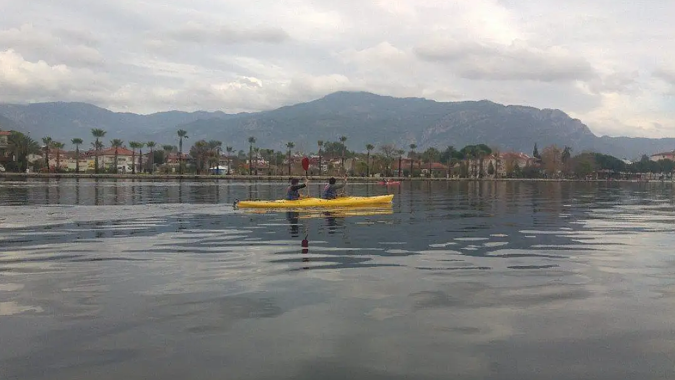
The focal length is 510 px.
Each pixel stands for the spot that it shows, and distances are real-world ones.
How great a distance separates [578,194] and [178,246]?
6425 cm

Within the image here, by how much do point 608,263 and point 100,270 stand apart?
13.8m

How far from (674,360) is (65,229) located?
70.9 feet

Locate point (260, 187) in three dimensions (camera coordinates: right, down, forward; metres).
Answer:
(-12.17, -0.43, 79.74)

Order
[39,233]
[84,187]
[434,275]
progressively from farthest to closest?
[84,187], [39,233], [434,275]

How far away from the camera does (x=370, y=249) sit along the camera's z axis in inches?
658

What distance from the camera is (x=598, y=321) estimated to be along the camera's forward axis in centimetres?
875

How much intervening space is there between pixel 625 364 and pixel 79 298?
9549mm

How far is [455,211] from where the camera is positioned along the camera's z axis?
110 ft

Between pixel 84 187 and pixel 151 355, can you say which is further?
pixel 84 187

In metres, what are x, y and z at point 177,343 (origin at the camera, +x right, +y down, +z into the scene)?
(-2.38, 2.29, 7.52)

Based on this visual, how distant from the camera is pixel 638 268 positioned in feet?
44.8

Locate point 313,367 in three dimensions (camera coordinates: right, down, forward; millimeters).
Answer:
(-327, 2379, 6767)

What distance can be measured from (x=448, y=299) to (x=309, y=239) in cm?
917

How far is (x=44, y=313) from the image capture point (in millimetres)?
8953

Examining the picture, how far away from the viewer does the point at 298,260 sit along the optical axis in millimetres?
14349

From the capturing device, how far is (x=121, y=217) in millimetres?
26720

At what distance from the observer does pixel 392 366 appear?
680 centimetres

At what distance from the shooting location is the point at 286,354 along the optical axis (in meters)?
7.18

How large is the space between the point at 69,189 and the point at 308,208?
137 feet

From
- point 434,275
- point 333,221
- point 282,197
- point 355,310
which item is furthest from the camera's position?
point 282,197

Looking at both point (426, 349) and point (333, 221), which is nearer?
point (426, 349)
